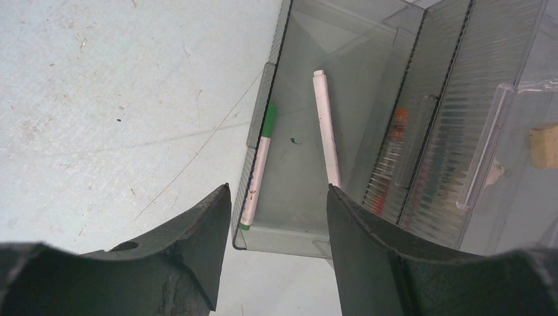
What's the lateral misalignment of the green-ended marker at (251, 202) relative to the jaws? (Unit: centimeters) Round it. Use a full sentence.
The sideways correction needed to align the end effector with the green-ended marker at (251, 202) is 3 centimeters left.
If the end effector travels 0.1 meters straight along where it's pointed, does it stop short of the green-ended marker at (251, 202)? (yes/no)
No
